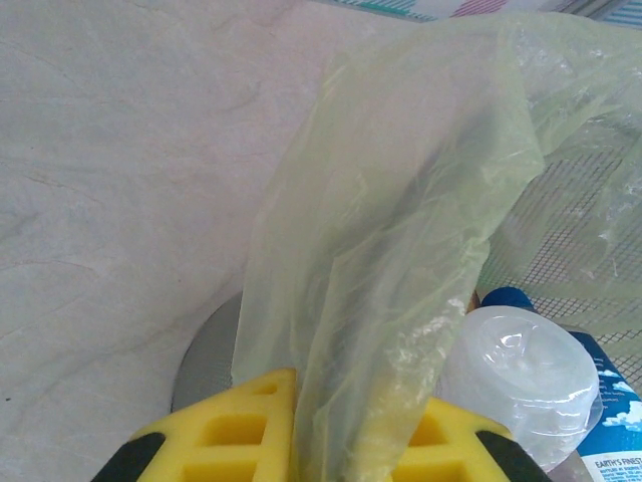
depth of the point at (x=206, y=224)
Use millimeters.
349 millimeters.
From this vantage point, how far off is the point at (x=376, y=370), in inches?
2.5 inches.
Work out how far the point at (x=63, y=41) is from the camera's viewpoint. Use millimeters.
325 millimeters.
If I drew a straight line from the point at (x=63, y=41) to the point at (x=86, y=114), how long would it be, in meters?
0.066 meters.
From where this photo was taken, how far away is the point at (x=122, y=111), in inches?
13.2 inches.
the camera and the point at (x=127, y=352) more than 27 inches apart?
Nope.
